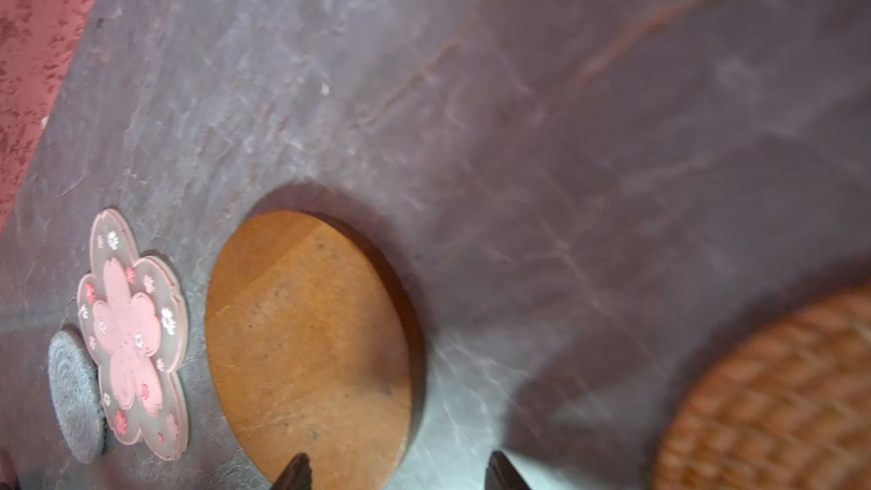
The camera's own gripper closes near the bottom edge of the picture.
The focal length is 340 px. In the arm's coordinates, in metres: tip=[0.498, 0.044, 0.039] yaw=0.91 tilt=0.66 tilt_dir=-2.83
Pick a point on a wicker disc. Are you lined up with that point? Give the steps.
Wicker disc: at (770, 468)
Where the gripper would land if lowered straight down: (433, 438)
Offset right in the image: about 0.077 m
Offset up in the image: about 0.018 m (as if seen from straight overhead; perspective puts the point's pixel below the landing spot)
Image right, in the arm's axes = (cos(yaw), sin(yaw)) = (cos(0.91), sin(0.91)) = (0.614, 0.790)
Image up, in the arm's axes = (-sin(yaw), cos(yaw)) = (-0.790, 0.614)
Move = offset right * image right + offset up * image up = 0.077 * (0.614, 0.790) + 0.018 * (-0.790, 0.614) = (0.033, 0.072) m
Target = tip + move = (0.498, 0.044) + (0.033, 0.072) = (0.531, 0.116) m
Length of the move = sqrt(0.033^2 + 0.072^2) = 0.079 m
Lined up (within 0.02 m)? 0.079 >= 0.02, so no
